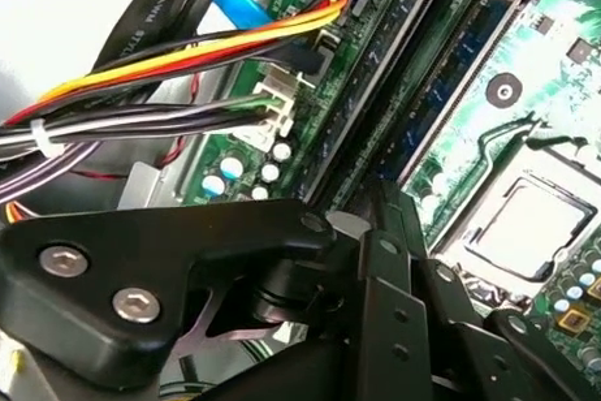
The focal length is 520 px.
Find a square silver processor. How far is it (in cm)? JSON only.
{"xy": [531, 216], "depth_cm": 18.9}
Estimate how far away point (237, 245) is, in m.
0.100
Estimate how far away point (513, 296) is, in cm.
20.9
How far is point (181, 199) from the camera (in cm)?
20.0
